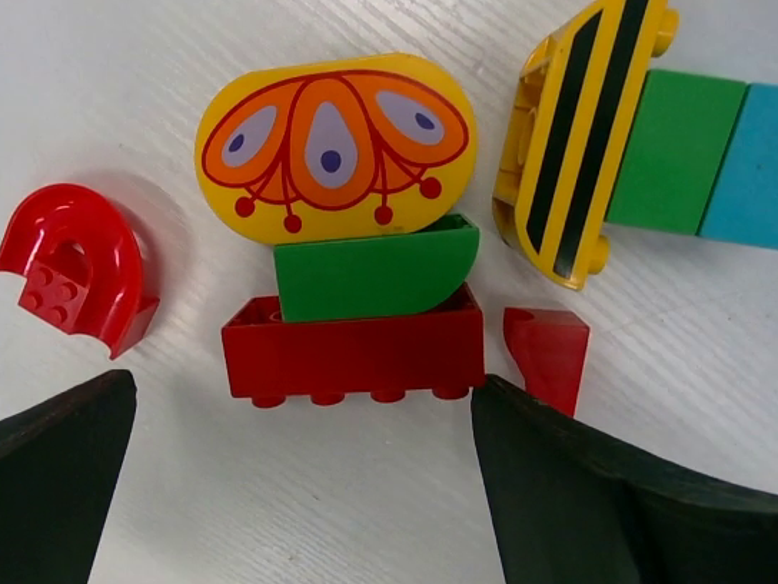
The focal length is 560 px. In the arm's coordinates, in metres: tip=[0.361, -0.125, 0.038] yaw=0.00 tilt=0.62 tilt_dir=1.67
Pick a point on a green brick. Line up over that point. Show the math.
Green brick: pixel (688, 110)
Going straight down, the gripper lands at: (298, 384)
Gap right in the picture ≈ 0.082 m
Gap up in the picture ≈ 0.068 m
Picture right, in the arm's axes = (cos(yaw), sin(yaw)) = (cos(0.00), sin(0.00)) = (1.000, 0.000)
Picture up, in the arm's axes = (-sin(yaw), cos(yaw)) = (0.000, 1.000)
Move = gap right × picture right + gap up × picture up = 0.082 × (1.000, 0.000) + 0.068 × (0.000, 1.000) = (0.082, 0.068) m
Goal = tip + move = (0.361, -0.125) + (0.082, 0.068) = (0.443, -0.057) m
Distance to move = √(0.082² + 0.068²) = 0.107 m
Lined up before the move (within 0.02 m)? 0.107 ≥ 0.02, so no
